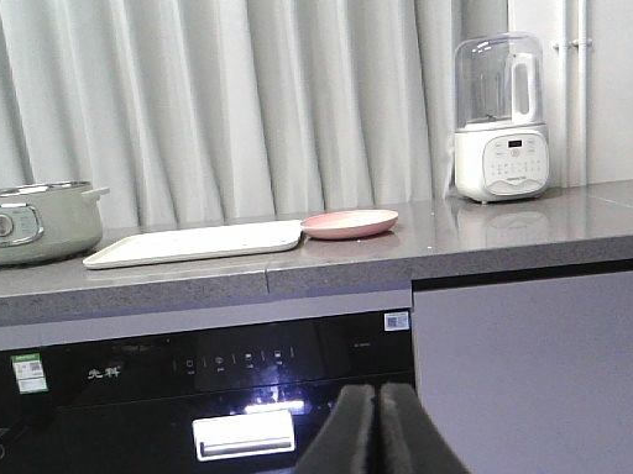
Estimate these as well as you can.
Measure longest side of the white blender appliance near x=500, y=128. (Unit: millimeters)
Roughly 360 millimeters.
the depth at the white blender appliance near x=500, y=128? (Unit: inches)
53.2 inches from the camera.
